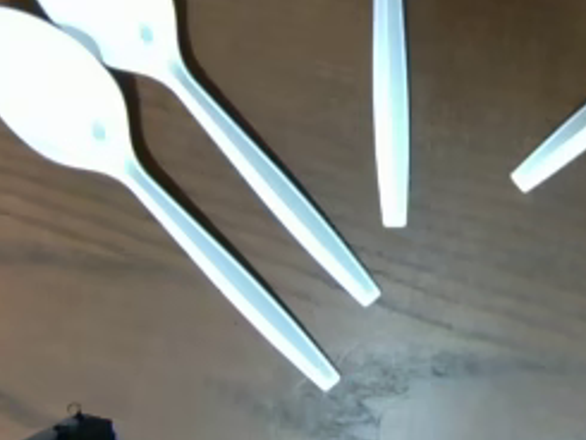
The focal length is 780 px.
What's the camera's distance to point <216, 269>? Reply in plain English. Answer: The camera is 280 millimetres from point <216, 269>.
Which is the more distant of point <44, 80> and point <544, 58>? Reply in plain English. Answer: The farther one is point <44, 80>.
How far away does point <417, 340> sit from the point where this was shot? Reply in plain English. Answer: Around 266 millimetres.
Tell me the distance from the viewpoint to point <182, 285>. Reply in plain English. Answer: It's 287 millimetres away.
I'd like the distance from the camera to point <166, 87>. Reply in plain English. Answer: It's roughly 279 millimetres from the lens.
